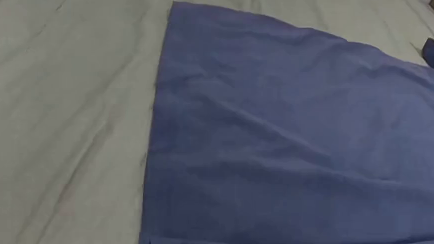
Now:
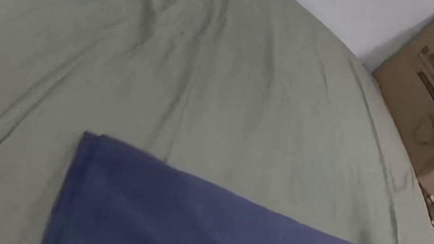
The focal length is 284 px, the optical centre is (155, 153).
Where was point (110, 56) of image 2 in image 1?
[129, 115]
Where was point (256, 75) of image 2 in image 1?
[317, 63]
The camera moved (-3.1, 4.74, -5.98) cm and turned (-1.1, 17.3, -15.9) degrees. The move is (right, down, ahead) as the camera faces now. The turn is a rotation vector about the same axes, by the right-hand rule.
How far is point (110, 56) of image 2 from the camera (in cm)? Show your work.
In image 1: (129, 115)
Lens distortion: small
With the camera's turn undone = (129, 115) rotated by (1.1, -17.3, 15.9) degrees = (52, 88)
Parallax in x = 52 − 110 = -58 px
Pixels from centre = 52 − 155 = -103 px
Depth = (focal length × move right − pixels from centre × move ahead) / parallax = (284 × (-3.1) − (-103) × (-5.98)) / (-58) = (-880.4 − 615.94) / (-58) = -1496.34 / (-58) = 25.8 cm
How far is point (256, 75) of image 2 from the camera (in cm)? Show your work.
In image 1: (317, 63)
Lens distortion: too large to triangulate
Depth by eye ≈ 38.3 cm
